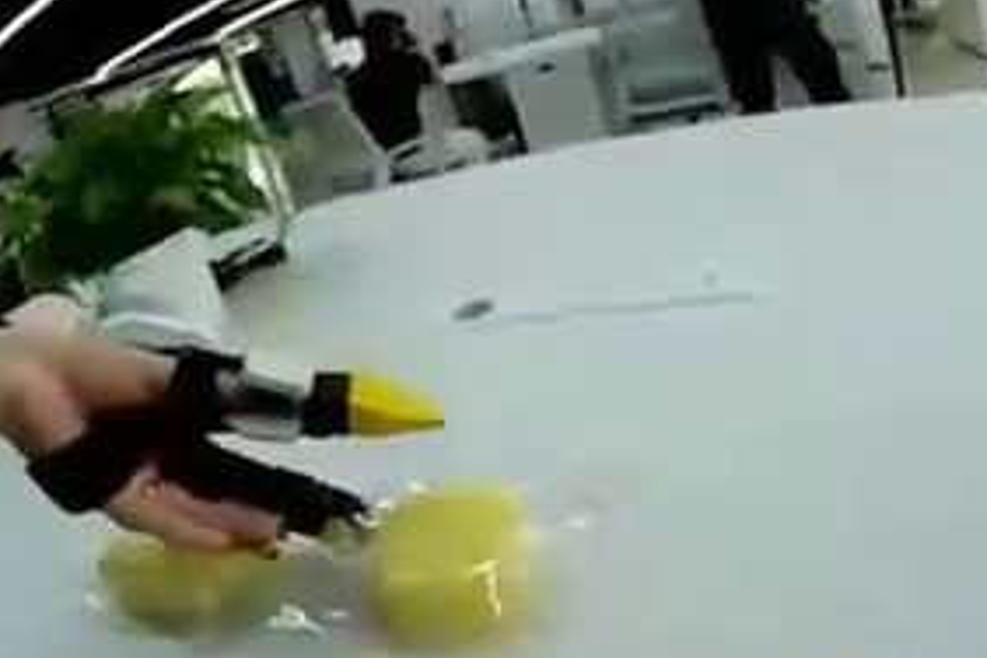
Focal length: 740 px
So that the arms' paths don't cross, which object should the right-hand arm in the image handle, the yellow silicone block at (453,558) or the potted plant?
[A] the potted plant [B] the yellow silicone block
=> [B] the yellow silicone block
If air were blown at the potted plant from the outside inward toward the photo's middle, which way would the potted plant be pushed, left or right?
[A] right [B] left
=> [A] right
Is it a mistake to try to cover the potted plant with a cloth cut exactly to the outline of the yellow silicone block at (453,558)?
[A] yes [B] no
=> [A] yes
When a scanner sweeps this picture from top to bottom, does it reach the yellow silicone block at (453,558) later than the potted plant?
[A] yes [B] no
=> [A] yes
